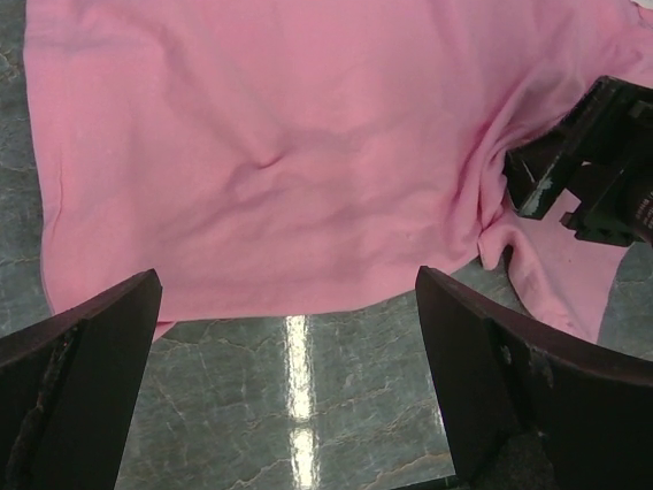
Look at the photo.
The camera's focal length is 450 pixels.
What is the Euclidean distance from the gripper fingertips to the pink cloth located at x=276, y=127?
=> 19.3 cm from the fingertips.
